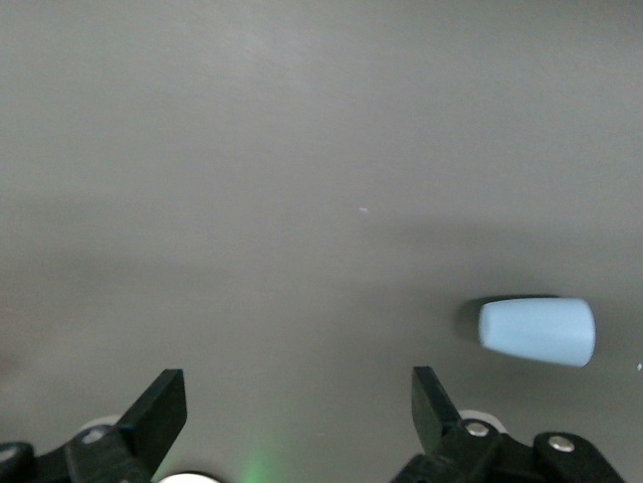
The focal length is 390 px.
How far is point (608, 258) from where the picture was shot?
0.46m

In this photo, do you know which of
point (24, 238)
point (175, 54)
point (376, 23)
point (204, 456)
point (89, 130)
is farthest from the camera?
point (204, 456)

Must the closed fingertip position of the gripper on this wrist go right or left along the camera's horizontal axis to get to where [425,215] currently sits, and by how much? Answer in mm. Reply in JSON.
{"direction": "right", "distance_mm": 132}

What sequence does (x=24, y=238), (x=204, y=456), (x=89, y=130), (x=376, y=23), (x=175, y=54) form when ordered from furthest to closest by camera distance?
(x=204, y=456), (x=24, y=238), (x=89, y=130), (x=175, y=54), (x=376, y=23)

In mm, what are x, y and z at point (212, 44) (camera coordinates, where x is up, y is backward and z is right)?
(228, -439, -127)

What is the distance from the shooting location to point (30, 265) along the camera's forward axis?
0.55 m

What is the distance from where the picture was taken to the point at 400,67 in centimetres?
42.6

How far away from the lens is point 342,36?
0.42 m

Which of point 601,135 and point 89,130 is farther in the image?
point 89,130

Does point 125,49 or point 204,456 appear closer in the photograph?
point 125,49

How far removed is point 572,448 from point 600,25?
1.517 feet

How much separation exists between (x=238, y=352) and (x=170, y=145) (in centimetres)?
29.4

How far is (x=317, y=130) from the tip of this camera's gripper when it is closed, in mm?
351

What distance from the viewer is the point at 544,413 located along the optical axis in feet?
1.74

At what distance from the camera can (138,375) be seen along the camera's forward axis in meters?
0.59

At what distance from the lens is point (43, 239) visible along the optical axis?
1.757ft

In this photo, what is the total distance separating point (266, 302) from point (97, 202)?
259 mm

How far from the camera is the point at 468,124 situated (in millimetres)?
435

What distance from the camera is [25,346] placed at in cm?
59.4

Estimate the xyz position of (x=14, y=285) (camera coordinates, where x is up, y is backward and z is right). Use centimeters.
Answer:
(-5.7, -56.3, -45.2)

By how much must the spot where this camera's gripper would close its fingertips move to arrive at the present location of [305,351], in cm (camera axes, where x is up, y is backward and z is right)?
(-8.5, -37.8, -1.6)

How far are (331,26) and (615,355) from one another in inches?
21.01

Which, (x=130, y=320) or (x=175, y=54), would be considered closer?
(x=175, y=54)

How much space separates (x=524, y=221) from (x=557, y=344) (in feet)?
0.47

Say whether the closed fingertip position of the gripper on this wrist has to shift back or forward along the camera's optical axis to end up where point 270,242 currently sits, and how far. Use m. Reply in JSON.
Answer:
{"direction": "forward", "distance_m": 0.336}

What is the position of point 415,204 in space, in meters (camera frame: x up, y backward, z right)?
(0.049, -0.468, 0.109)

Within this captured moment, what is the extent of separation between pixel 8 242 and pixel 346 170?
484mm
